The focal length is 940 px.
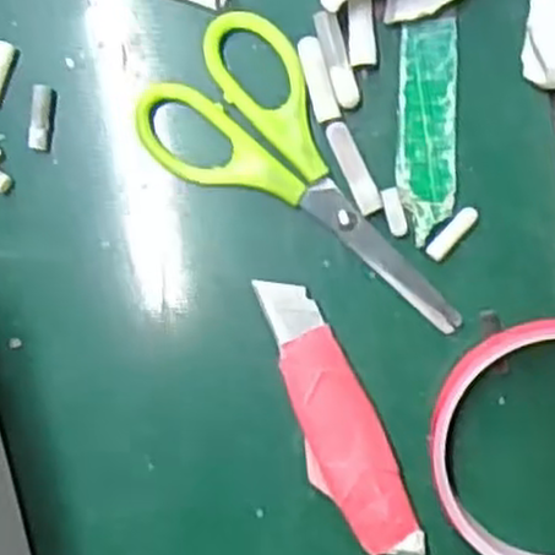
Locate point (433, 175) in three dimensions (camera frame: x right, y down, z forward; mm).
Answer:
(53, -35, 320)

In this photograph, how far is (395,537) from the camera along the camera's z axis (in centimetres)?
31.2

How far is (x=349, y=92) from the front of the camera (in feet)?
1.047

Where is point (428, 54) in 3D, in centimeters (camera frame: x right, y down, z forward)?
(5.2, -7.7, 32.0)

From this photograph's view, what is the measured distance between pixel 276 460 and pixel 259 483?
0.010m

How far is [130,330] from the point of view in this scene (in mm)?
328

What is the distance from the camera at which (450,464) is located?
32.2 centimetres

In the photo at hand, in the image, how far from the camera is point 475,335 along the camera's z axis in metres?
0.321

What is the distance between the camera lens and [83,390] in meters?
0.328

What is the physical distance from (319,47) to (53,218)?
111 millimetres

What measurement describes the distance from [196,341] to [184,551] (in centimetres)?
7.3

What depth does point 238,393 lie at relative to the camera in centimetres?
32.4

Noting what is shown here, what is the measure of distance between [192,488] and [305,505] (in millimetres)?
39

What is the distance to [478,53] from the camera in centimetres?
32.0

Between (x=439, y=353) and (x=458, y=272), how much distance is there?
2.9 cm

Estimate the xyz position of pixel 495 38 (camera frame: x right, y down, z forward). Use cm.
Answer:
(7.5, -8.2, 32.0)

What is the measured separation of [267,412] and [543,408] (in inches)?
3.70

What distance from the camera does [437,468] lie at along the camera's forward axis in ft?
1.002
